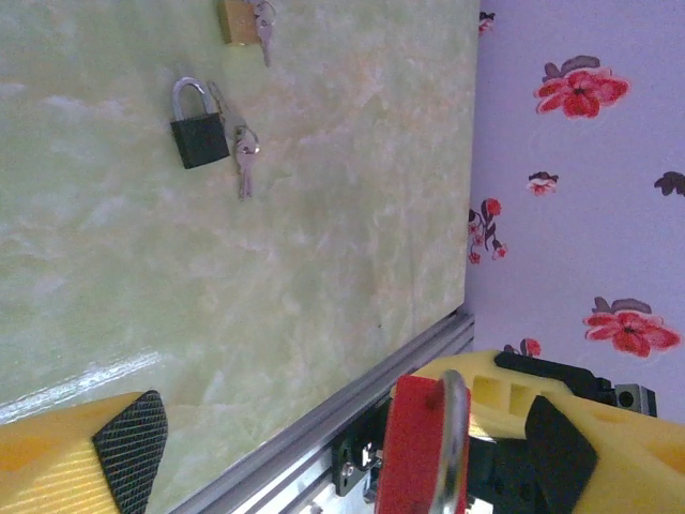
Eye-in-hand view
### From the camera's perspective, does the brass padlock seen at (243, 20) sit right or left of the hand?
left

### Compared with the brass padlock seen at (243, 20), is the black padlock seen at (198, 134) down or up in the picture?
down

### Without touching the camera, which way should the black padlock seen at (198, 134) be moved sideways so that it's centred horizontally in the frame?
right

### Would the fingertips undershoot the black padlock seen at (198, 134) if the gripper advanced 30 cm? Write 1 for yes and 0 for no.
0

